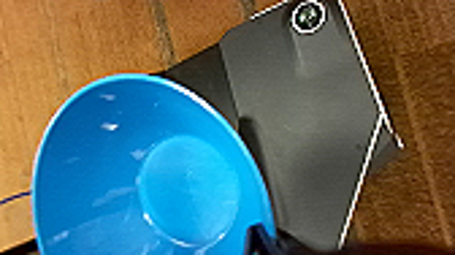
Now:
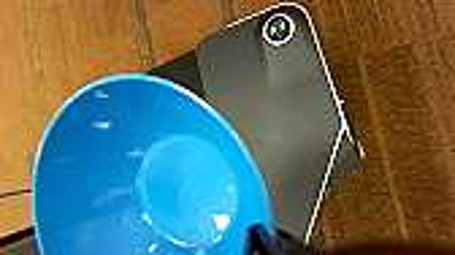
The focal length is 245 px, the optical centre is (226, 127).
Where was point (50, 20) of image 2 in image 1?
[72, 29]
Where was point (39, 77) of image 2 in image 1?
[63, 85]
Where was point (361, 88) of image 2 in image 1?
[398, 90]
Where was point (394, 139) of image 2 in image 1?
[435, 145]
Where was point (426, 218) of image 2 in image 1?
out of view
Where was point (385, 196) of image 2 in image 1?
[428, 204]
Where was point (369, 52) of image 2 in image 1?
[407, 52]
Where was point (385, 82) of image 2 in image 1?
[427, 82]
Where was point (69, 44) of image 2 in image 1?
[91, 53]
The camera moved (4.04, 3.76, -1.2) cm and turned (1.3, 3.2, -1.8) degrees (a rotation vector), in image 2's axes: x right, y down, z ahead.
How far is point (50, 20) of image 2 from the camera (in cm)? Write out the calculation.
In image 1: (72, 29)
Lens distortion: small
Without the rotation = (72, 29) rotated by (-1.3, -3.2, 1.8) degrees = (57, 27)
Parallax in x = 57 - 50 = 7 px, too small to triangulate
Depth by eye ≈ 109.2 cm
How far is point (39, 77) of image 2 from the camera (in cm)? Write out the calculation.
In image 1: (63, 85)
Lens distortion: small
Without the rotation = (63, 85) rotated by (-1.3, -3.2, 1.8) degrees = (45, 84)
Parallax in y = 84 - 77 = 7 px, too small to triangulate
Depth by eye ≈ 111.9 cm
